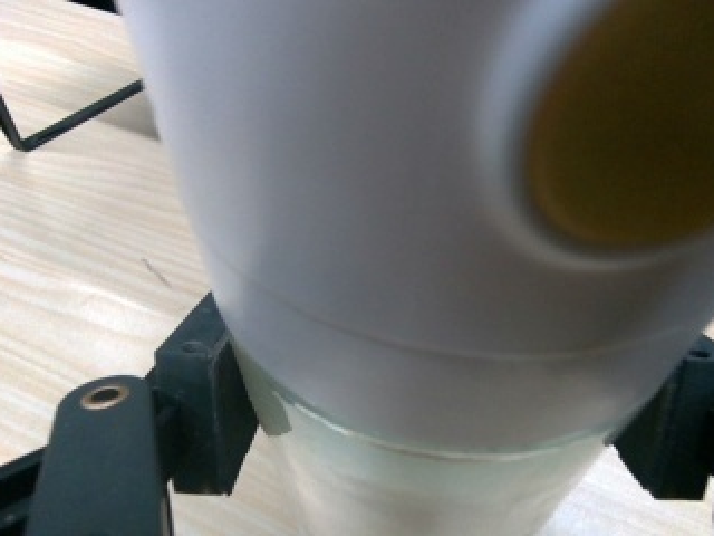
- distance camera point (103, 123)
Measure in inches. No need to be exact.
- Estimated at 14 inches.
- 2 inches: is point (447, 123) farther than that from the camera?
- No.
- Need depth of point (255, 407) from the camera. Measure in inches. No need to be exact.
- 3 inches, roughly.
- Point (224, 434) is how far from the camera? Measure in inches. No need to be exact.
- Looks like 3 inches.
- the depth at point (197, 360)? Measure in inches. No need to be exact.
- Estimated at 3 inches.
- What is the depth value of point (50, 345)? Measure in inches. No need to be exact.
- About 9 inches.
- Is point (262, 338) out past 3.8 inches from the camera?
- No.
